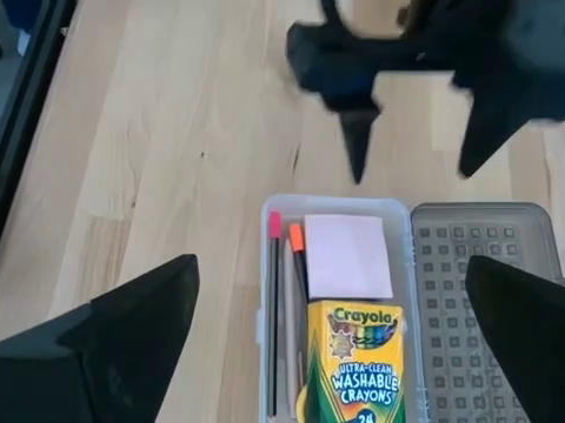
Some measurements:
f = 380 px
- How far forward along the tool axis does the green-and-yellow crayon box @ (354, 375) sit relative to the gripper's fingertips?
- 120 millimetres.
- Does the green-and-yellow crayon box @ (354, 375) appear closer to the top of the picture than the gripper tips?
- No.
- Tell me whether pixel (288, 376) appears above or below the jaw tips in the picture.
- Below.
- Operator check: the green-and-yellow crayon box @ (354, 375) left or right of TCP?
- Right.
